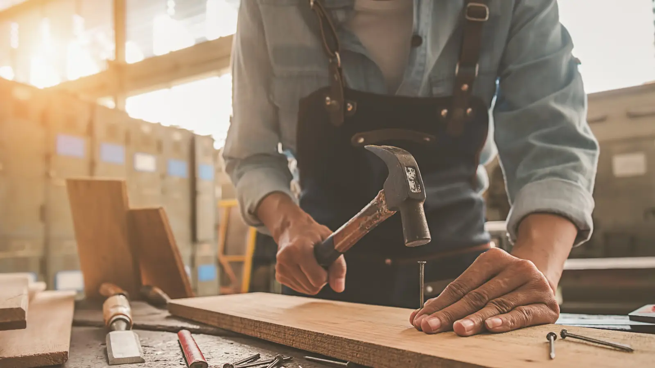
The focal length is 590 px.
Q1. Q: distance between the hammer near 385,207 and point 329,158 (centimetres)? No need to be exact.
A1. 30

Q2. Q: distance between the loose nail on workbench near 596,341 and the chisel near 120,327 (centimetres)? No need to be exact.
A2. 59

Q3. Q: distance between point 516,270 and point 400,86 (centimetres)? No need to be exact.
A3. 39

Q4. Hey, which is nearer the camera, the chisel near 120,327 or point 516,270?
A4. point 516,270

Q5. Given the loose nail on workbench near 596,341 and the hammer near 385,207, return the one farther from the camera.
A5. hammer

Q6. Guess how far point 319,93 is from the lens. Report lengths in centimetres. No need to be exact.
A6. 97

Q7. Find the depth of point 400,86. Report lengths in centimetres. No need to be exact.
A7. 96

